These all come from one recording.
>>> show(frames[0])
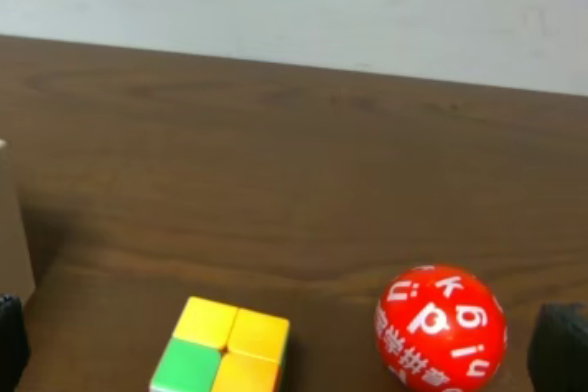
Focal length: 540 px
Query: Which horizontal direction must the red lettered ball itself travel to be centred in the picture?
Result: Left.
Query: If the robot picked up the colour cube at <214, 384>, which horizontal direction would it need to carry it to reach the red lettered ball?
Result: Right.
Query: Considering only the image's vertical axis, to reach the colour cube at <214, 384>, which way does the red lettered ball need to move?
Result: Down.
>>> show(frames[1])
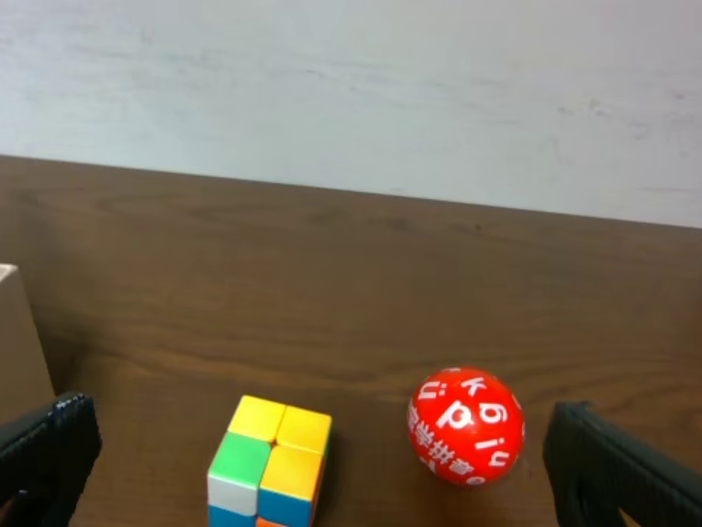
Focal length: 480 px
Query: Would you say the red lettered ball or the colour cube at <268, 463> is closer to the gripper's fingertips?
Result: The colour cube.
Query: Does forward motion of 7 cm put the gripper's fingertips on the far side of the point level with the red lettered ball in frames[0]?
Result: No.
